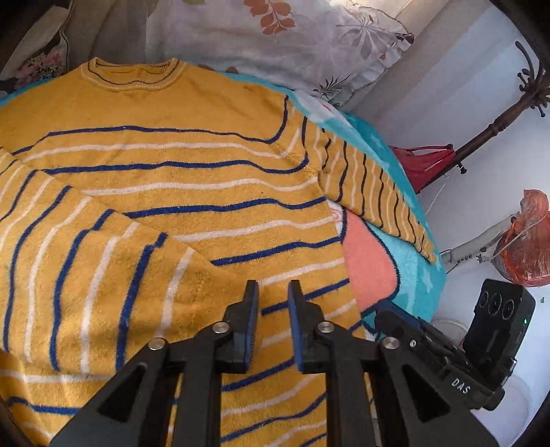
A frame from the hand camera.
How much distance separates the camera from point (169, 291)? Point (169, 291) sits 9.8 centimetres from the camera.
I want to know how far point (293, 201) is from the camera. The camera's distance to point (293, 201) comes out to 19.4 centimetres.
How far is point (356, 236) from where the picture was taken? In this image, the depth of point (356, 236) is roughly 24.3 centimetres.
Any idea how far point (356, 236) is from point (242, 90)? The real-world distance between point (356, 236) and point (242, 90) is approximately 23.9 centimetres.
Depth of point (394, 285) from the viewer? Seen from the camera, point (394, 285) lies at a depth of 24.4 centimetres.
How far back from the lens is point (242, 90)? From the look of it, point (242, 90) is 23.2 centimetres from the camera.
